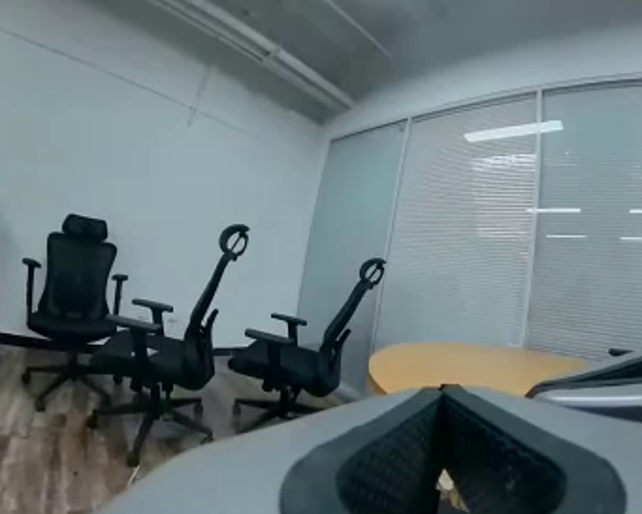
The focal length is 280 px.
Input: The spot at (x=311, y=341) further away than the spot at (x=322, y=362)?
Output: Yep
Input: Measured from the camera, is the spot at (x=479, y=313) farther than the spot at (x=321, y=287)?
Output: Nope
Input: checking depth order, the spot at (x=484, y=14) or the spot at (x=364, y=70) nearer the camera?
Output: spot at (x=484, y=14)
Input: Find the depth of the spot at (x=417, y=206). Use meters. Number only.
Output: 1.95
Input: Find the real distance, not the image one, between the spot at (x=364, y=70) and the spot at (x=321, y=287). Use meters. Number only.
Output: 2.36
